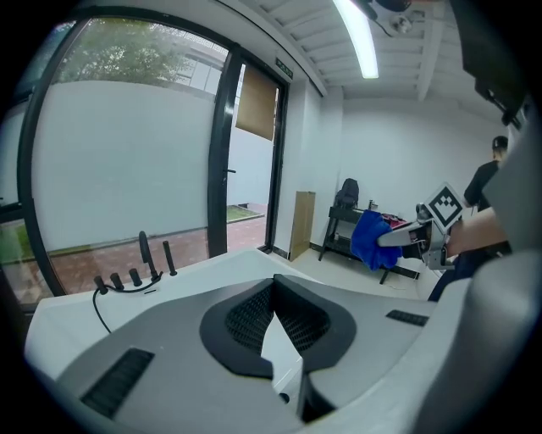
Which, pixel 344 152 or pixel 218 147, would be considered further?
pixel 344 152

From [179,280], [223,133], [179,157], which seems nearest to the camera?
[179,280]

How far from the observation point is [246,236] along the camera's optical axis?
2435 millimetres

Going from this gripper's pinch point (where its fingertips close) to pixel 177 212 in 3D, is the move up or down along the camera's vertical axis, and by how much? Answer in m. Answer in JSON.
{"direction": "up", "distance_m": 0.086}

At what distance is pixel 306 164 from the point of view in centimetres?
161.3

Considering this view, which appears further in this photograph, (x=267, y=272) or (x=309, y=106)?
(x=309, y=106)

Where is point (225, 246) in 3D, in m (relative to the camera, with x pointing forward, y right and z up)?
(1.341, -0.494, -0.329)

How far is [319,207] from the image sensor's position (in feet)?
6.484

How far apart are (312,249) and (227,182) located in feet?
5.556

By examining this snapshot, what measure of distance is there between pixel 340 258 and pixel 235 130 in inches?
87.17

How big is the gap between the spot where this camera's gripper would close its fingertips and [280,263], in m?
0.742

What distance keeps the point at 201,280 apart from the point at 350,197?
1998 millimetres

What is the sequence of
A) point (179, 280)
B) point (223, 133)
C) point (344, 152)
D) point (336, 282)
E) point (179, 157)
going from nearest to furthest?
point (179, 280), point (179, 157), point (223, 133), point (336, 282), point (344, 152)

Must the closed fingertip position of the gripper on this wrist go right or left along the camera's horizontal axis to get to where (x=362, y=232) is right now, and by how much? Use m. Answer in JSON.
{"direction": "right", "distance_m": 0.189}

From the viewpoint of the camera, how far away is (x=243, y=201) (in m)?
1.407

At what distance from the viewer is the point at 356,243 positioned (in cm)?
25.2

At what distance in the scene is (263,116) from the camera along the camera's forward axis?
1299 mm

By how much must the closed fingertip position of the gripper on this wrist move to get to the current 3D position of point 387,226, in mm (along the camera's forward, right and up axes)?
(104, 237, 31)

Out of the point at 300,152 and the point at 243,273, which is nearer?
the point at 243,273

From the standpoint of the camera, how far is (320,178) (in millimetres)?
1909

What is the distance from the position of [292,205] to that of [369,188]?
122.4 cm

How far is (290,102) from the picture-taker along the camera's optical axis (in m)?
1.418

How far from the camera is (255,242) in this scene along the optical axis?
2.266 meters

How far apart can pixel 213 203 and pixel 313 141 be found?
160.2 cm

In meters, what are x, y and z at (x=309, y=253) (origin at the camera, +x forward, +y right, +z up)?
(1.941, 0.614, -0.597)

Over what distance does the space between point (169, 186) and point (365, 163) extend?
7.911 ft

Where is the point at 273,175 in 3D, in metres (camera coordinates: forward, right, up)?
(1.635, 0.031, 0.531)
